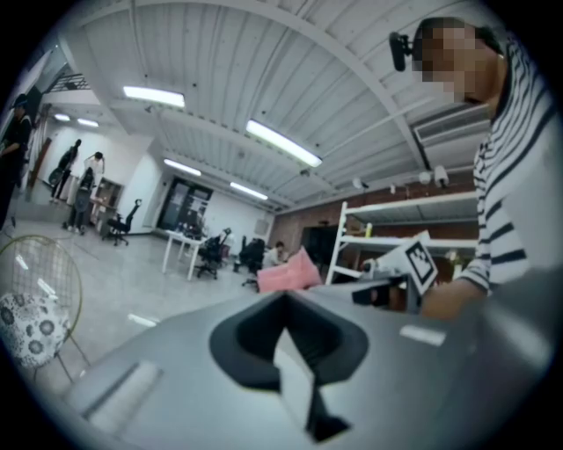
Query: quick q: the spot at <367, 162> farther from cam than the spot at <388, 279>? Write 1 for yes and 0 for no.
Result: 1
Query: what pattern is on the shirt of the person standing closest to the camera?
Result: Black and white stripes
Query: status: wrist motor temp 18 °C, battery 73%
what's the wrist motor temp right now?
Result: The wrist motor is at 18 °C.
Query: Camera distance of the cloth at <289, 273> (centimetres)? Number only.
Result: 16
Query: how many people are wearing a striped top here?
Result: One
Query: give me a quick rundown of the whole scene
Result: It's a fisheye view of a bright, open workspace with a metal ceiling, strip lights, desks and office chairs. Someone stands close by on the right in front of white shelving, with something pink near the middle. There are more figures in the background and a wire-framed chair with a patterned cushion on the left.
